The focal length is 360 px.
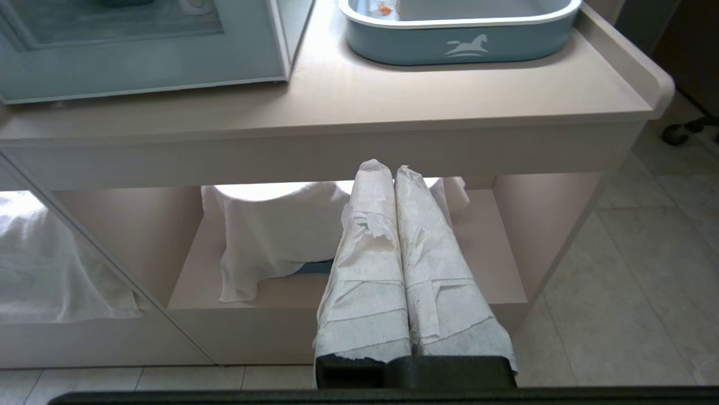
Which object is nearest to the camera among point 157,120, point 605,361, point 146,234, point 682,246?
point 157,120

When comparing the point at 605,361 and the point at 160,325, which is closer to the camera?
the point at 160,325

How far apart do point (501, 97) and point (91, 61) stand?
528 mm

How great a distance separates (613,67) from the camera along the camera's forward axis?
0.48m

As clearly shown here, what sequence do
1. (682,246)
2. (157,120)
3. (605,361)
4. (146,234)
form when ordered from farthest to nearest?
(682,246) > (605,361) > (146,234) > (157,120)

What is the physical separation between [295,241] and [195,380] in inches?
26.14

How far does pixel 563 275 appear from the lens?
4.126 feet

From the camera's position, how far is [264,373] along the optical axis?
1091 millimetres

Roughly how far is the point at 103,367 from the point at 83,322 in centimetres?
36.9

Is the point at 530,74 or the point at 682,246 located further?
the point at 682,246

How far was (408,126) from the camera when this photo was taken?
438 mm

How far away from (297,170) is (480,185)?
667 mm

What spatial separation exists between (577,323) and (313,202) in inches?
38.29

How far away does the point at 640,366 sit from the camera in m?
1.07

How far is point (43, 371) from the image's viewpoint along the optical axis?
113.5 centimetres

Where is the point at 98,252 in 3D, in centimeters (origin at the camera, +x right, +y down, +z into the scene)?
(-47.7, 9.1, 66.0)

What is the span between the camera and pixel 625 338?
1121mm

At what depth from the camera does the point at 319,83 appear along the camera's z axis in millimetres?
501

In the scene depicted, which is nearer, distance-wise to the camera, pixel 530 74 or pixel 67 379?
pixel 530 74

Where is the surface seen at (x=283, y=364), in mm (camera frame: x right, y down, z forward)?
(-232, 486, 1093)

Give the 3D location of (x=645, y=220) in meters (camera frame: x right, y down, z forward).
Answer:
(1.092, 0.072, 1.399)

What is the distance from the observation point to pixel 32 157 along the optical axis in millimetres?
491

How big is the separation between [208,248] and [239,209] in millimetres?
273
